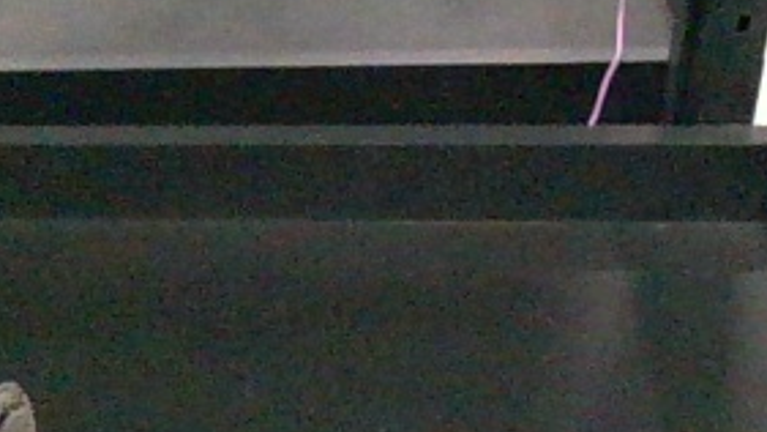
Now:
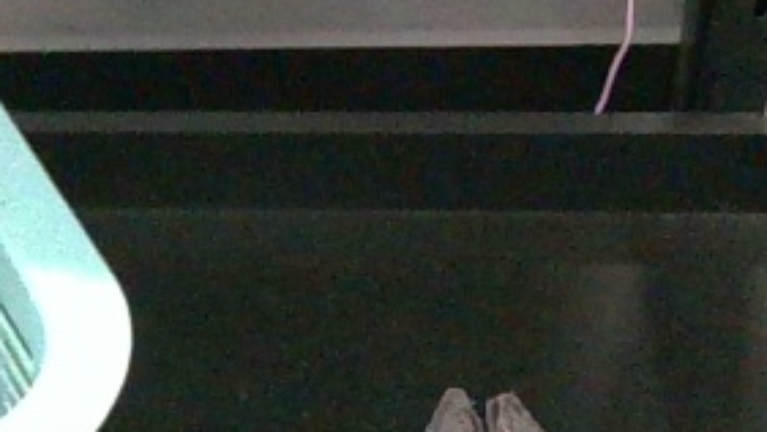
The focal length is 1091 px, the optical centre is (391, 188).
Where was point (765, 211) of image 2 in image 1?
[750, 218]
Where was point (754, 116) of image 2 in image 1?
[740, 128]
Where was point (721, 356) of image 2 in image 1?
[709, 356]
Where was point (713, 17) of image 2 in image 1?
[699, 36]
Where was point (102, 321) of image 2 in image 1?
moved
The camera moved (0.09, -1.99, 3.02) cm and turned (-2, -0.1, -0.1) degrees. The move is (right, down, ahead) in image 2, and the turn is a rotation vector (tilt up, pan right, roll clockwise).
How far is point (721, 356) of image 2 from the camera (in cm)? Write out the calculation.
Same point in image 1: (709, 356)
Lens distortion: small
Without the rotation = (709, 356) rotated by (2, 0.1, 0.1) degrees = (709, 318)
Shift in y = 318 - 356 = -38 px
Pixels from centre = 318 - 188 = 130 px
Depth = (focal length × move down - pixels from centre × move ahead) / shift = (1091 × (-1.99) - 130 × 3.02) / (-38) = (-2171.09 - 392.6) / (-38) = -2563.69 / (-38) = 67.5 cm
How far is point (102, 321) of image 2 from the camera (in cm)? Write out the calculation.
Same point in image 1: it moved, so can't triangulate
Depth ≈ 23.5 cm
